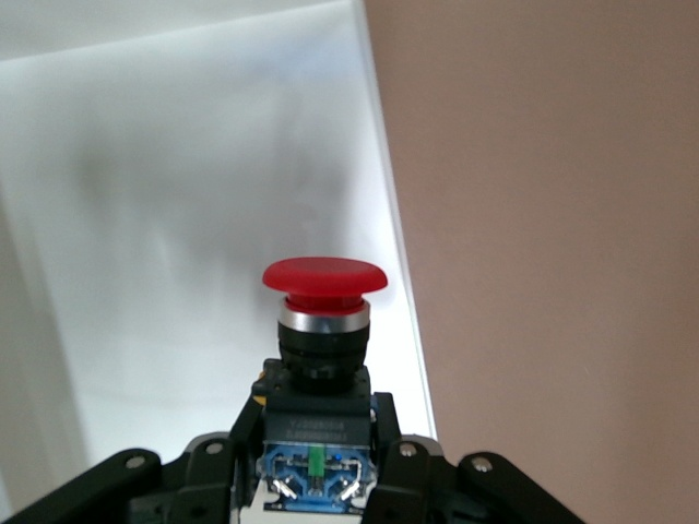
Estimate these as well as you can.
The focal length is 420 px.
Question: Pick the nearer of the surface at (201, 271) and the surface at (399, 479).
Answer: the surface at (399, 479)

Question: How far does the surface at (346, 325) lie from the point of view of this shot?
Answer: 13.3 centimetres

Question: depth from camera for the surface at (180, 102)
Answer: 31.9 centimetres

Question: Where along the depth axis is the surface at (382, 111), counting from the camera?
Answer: 35.3 centimetres

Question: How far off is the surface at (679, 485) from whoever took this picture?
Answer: 39.7 centimetres

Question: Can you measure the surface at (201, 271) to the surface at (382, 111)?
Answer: 19.6 centimetres

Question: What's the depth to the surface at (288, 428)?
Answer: 12.8 centimetres

